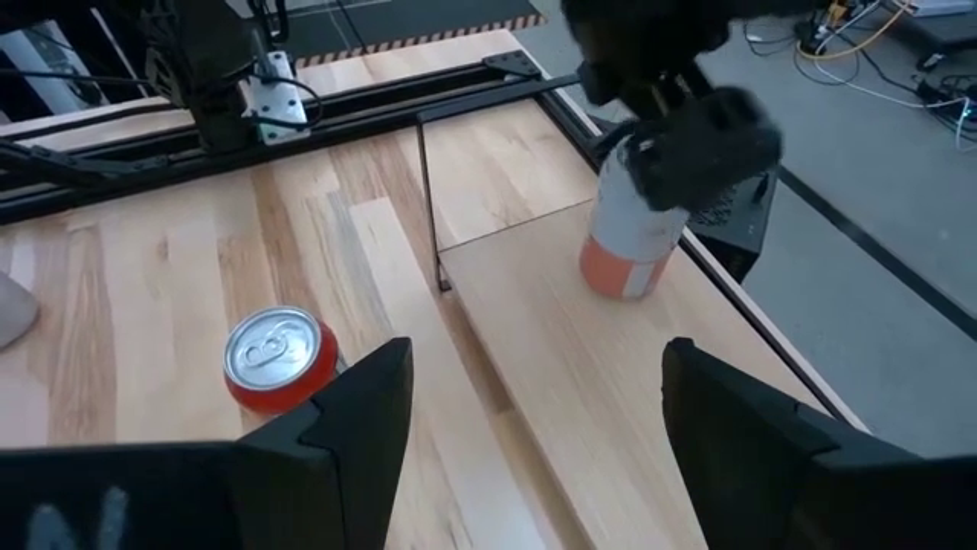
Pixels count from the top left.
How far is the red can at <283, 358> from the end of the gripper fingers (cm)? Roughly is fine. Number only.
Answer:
22
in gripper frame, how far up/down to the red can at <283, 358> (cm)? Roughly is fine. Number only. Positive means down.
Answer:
9
